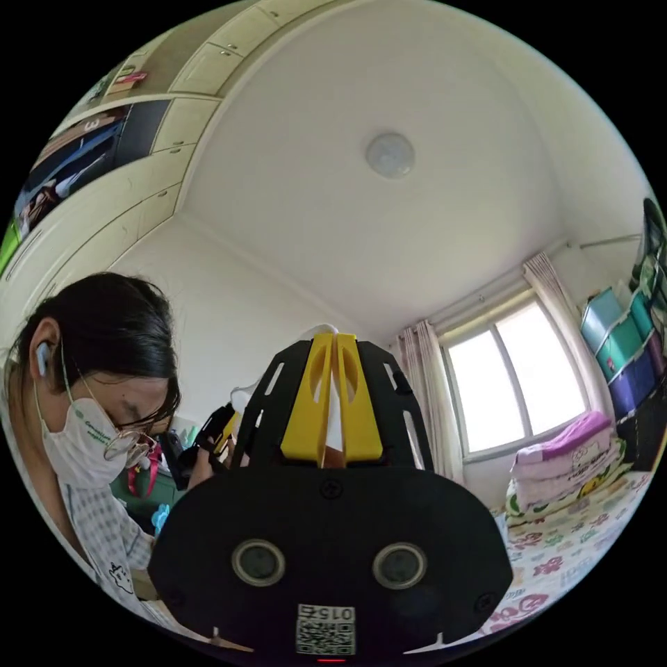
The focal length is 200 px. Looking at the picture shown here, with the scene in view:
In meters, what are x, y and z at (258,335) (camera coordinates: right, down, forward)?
(-0.994, -0.045, 2.499)

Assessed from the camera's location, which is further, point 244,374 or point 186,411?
point 244,374

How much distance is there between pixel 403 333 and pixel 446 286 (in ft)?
3.787

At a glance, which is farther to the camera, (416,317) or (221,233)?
(416,317)

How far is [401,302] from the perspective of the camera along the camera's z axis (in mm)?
3043

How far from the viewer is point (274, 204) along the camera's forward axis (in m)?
1.981

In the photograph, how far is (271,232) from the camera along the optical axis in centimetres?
229.8

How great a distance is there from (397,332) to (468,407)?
6.129 feet

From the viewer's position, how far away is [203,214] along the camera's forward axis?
6.725 ft

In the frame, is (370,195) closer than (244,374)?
Yes

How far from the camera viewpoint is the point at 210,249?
2424mm

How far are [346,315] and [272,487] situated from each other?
3.414m

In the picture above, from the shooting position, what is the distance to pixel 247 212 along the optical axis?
2.073m

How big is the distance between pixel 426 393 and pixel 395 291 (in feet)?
5.324

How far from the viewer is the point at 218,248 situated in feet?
8.260

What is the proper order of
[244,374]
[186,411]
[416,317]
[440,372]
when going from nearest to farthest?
[186,411] < [244,374] < [440,372] < [416,317]

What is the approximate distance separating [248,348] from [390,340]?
267.6cm

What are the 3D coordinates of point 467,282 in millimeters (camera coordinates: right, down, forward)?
(2031, -852, 2516)

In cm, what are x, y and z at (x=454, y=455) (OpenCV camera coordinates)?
(162.8, 156.8, 206.7)

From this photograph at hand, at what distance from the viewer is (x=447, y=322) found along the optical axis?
298.3 centimetres

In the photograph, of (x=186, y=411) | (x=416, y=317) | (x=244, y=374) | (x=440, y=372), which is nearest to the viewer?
(x=186, y=411)

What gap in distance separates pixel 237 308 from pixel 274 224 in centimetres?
119.9

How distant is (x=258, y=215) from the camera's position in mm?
2098
